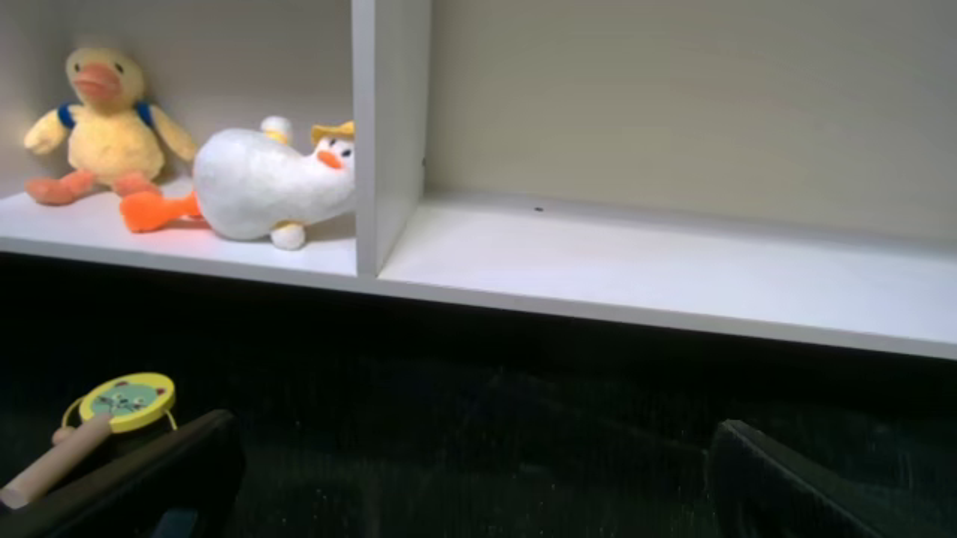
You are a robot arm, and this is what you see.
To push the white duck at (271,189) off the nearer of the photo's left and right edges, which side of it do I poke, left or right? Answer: Right.
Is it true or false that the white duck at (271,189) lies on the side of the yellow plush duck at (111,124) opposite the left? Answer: True.
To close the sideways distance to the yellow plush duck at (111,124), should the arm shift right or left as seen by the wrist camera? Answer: Left.
